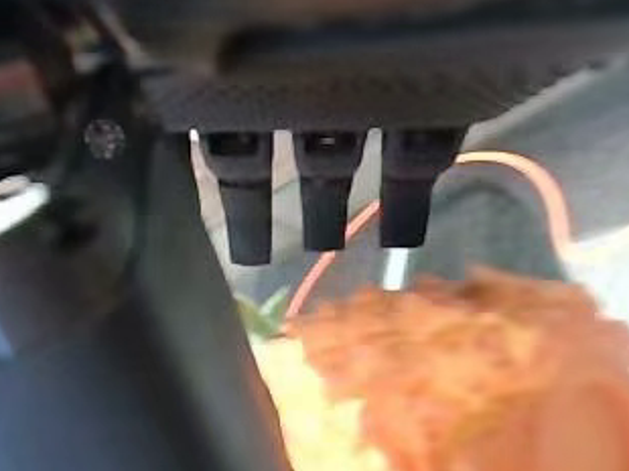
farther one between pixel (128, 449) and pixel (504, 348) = Pixel (504, 348)
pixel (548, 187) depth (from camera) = 11.0 in
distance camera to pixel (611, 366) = 5.7 in
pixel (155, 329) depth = 2.4 in
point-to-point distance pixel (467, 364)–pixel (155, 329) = 3.5 in
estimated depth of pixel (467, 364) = 5.3 in
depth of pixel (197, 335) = 2.7 in
